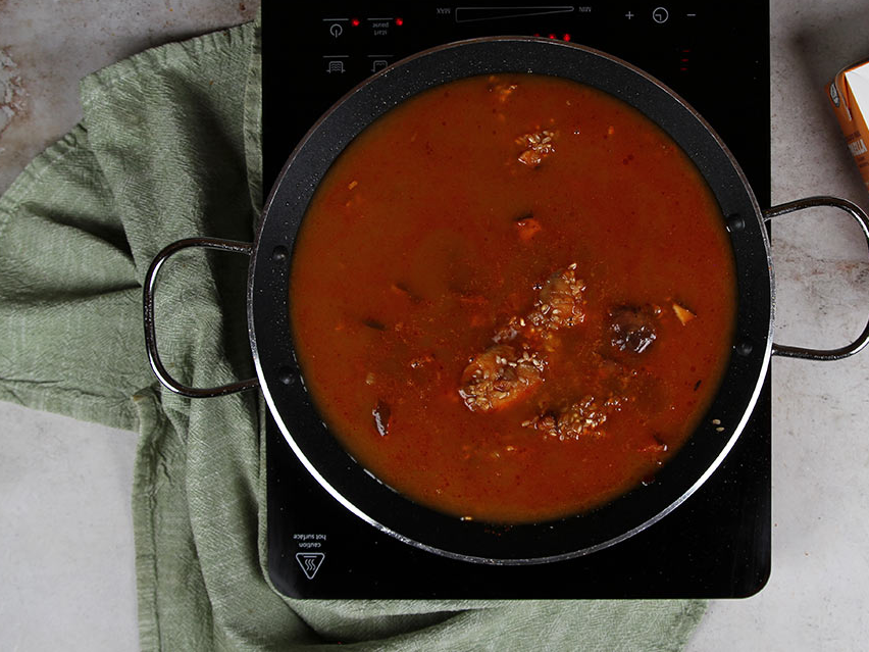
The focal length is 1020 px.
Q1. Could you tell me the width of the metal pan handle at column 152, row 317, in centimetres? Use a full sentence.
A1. For the metal pan handle at column 152, row 317, the width is 8.3 centimetres.

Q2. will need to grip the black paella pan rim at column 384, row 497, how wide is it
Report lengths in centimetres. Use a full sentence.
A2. Side to side, the width of the black paella pan rim at column 384, row 497 is about 28.3 centimetres.

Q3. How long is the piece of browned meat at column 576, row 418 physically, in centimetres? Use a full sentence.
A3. The estimate for the length of the piece of browned meat at column 576, row 418 is 5.1 centimetres.

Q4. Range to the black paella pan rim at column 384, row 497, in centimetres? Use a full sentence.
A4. Along the camera's viewing axis, the black paella pan rim at column 384, row 497 is 55.8 centimetres out.

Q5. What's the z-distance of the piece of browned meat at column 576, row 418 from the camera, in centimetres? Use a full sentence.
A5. Seen from the camera, the piece of browned meat at column 576, row 418 lies at a depth of 54.1 centimetres.

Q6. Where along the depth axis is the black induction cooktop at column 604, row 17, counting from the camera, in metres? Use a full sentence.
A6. The distance from the camera to the black induction cooktop at column 604, row 17 is 0.593 metres.

